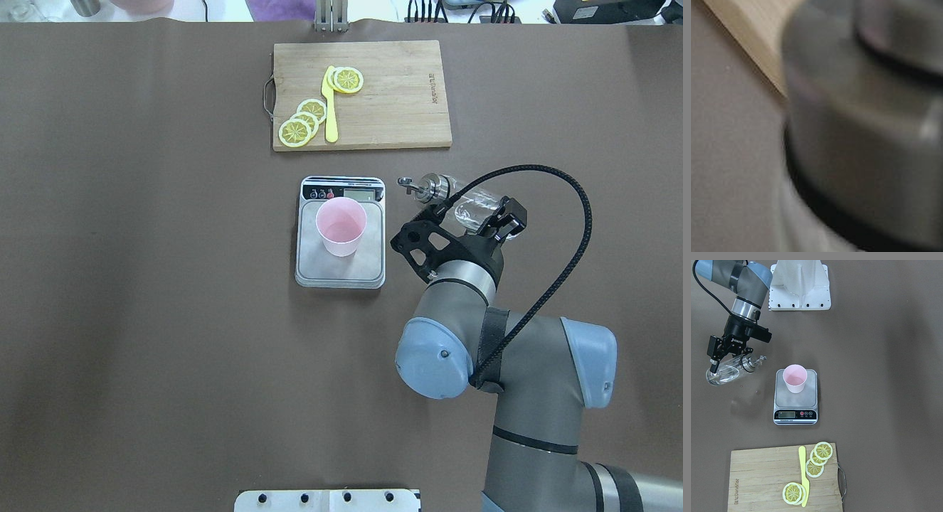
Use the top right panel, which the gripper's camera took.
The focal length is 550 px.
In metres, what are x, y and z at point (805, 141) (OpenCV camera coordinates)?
(-0.007, 0.010, 0.355)

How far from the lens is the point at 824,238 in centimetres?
32.6

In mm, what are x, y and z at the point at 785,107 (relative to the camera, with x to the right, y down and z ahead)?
(-20, -12, 358)

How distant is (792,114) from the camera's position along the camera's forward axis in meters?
0.368

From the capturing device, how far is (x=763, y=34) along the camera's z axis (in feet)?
1.115

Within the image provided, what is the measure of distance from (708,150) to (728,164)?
1.4 cm

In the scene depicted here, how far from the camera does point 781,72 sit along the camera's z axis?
13.76 inches

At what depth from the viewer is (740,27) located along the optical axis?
1.108ft

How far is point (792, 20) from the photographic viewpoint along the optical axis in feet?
1.329

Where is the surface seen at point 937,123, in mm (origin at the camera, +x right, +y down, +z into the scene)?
(72, -2, 322)

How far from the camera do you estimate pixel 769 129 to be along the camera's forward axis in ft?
1.116

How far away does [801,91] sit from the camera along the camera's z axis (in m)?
0.358

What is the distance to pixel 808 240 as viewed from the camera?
328 mm

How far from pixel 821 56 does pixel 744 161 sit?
3.88 inches
